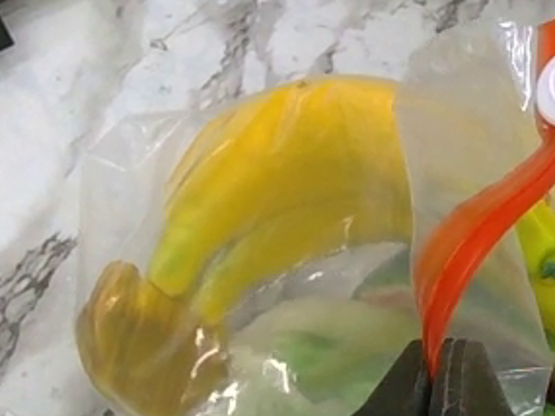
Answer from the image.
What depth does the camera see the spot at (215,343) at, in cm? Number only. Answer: 28.2
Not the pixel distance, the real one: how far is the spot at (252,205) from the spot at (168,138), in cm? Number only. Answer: 13.7
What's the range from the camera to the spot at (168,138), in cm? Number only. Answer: 40.0
